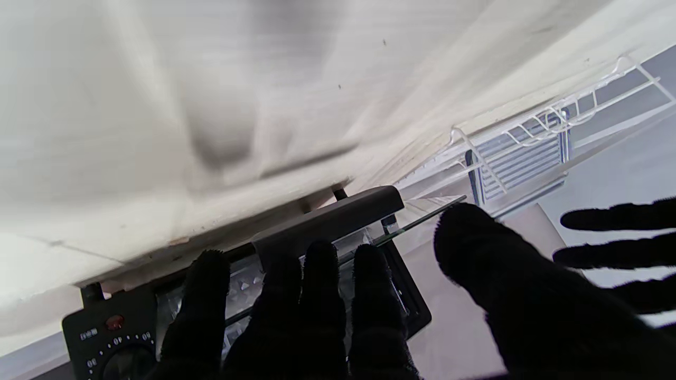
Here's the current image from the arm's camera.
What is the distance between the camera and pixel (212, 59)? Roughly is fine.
0.08 meters
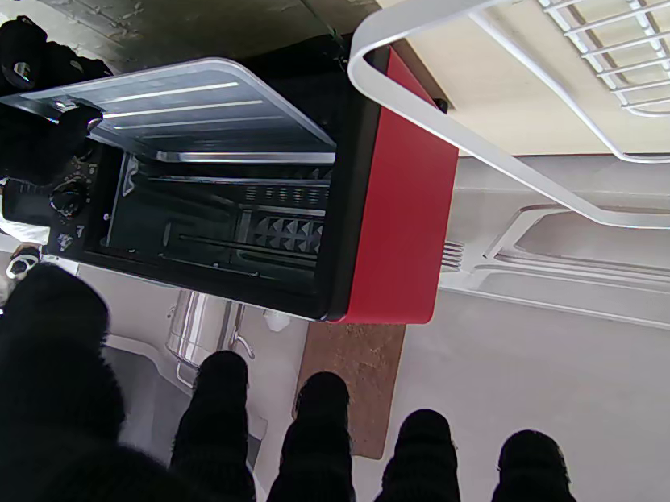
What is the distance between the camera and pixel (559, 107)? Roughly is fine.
0.36 meters
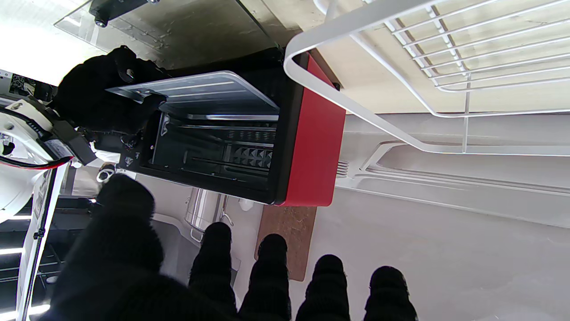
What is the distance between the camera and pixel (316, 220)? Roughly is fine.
0.57 meters
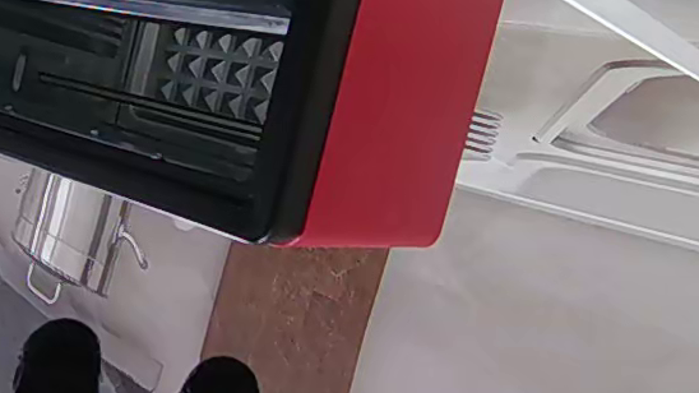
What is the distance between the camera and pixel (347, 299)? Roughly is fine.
0.58 meters
